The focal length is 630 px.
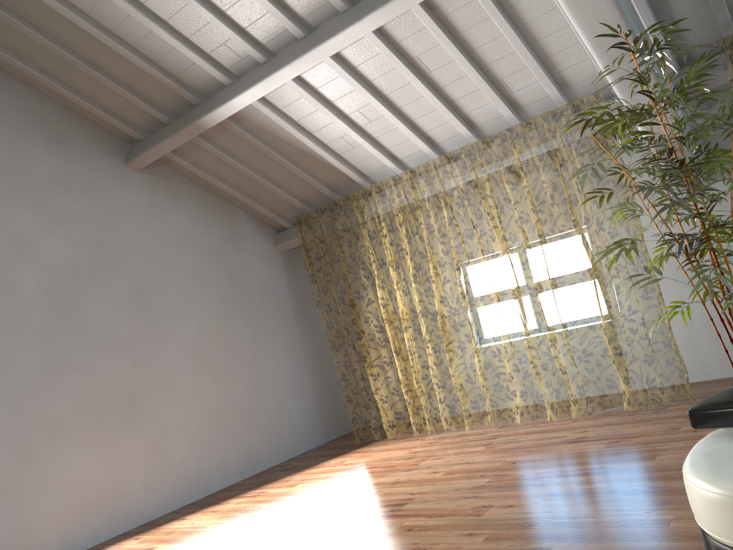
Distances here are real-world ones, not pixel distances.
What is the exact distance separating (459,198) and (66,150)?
10.3 metres

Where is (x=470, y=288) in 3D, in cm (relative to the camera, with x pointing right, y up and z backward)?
(243, -33, -1478)

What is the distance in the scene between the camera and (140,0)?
471 centimetres

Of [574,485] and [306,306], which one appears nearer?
[574,485]

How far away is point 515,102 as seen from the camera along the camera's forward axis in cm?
550

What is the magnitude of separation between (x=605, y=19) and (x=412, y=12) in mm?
1407

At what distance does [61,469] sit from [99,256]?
6.03ft

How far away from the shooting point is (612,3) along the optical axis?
3.86 meters

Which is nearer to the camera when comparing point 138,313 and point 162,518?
point 162,518

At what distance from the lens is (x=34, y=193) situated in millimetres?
5363

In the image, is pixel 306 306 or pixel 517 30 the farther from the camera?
pixel 306 306

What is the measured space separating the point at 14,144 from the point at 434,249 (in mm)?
11054

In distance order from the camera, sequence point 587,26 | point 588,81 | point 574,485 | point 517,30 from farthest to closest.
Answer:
point 588,81 → point 517,30 → point 587,26 → point 574,485

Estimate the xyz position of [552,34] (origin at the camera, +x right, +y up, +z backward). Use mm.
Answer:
(1414, 1827, -4814)

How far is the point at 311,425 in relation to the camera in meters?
7.27

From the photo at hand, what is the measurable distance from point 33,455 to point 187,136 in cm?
291

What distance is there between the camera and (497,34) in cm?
484

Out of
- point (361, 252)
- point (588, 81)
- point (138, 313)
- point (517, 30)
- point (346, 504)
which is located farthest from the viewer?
point (361, 252)

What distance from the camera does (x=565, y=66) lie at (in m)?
5.10

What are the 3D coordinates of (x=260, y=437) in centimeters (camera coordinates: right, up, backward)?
(-111, -170, -664)

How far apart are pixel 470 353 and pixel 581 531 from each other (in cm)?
1201

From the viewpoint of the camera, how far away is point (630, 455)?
3.91 meters

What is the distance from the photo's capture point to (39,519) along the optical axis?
476 cm
